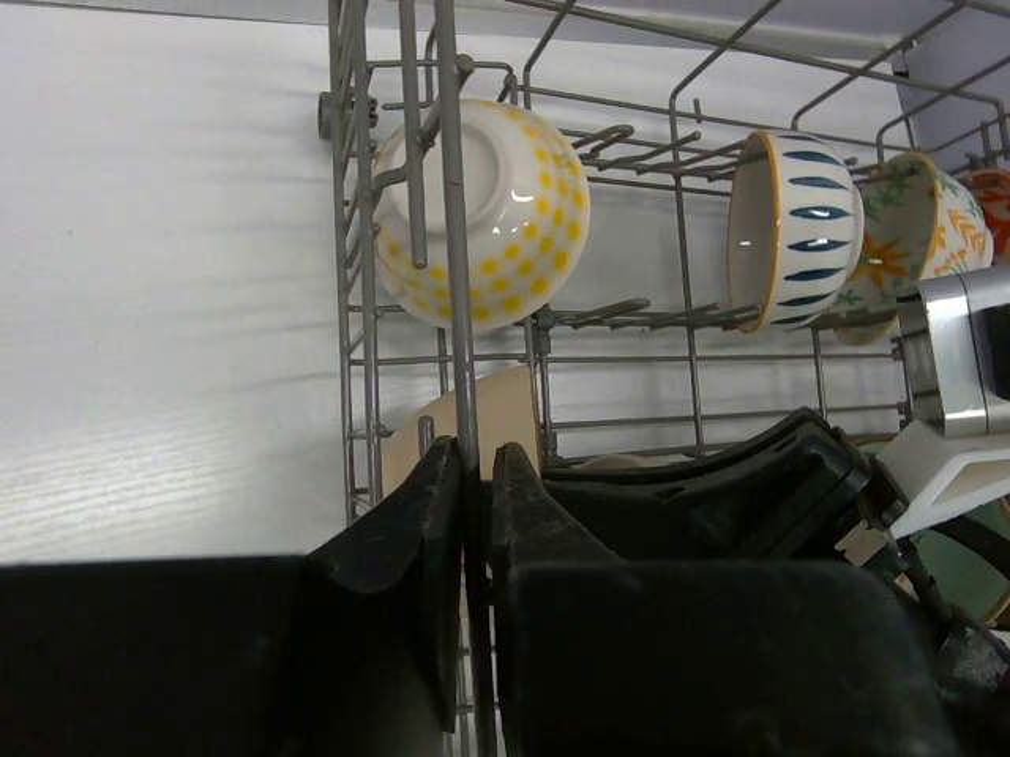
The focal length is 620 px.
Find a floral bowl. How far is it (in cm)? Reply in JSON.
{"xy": [927, 232], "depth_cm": 31.9}
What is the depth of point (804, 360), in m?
0.442
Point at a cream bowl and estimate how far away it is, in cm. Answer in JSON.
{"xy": [524, 177], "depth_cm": 27.1}
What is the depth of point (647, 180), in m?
0.423
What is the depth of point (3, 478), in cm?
29.4
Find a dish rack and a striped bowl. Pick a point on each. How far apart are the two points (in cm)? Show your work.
Dish rack: at (679, 166), depth ~ 38.6 cm
Striped bowl: at (794, 240), depth ~ 28.3 cm
Difference across the image ~ 7.5 cm
Depth difference = 38.6 - 28.3 = 10.3 cm
Straight-line distance = sqrt(difference across the image**2 + depth difference**2) = sqrt(7.5**2 + 10.3**2) = 12.7 cm
